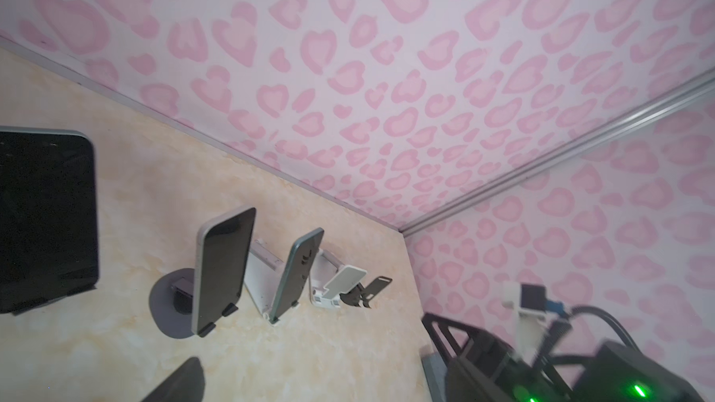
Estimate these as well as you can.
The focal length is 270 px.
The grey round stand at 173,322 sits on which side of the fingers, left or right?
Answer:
Left.
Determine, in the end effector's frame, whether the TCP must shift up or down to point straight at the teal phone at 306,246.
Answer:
Down.
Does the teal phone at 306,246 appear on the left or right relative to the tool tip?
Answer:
Left.
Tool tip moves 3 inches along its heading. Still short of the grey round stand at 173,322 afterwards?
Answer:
Yes.
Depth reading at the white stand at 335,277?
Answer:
18.9 inches.
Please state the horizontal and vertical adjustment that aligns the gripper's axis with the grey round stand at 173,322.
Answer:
Left by 7.5 inches, down by 6.8 inches.
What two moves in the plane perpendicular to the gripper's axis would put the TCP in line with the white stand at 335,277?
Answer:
Right by 0.7 inches, down by 8.5 inches.
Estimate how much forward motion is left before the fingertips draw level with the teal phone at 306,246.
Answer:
9.9 inches.
